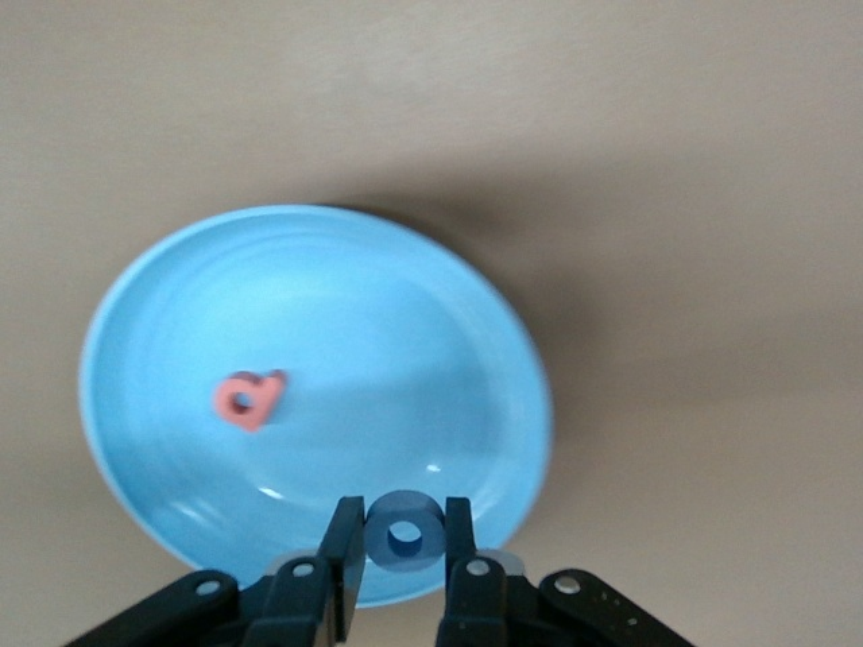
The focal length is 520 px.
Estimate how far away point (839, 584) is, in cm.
27.9
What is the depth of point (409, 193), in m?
0.211
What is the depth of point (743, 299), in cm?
22.6
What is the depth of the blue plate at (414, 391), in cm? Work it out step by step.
Actual size ≈ 19.1 cm
Edges: (84, 421), (535, 353)
Apparent size = √((535 - 84)² + (421 - 353)²) = 456 px
Depth = focal length · actual size / apparent size = 520 · 19.1 / 456 = 21.8 cm
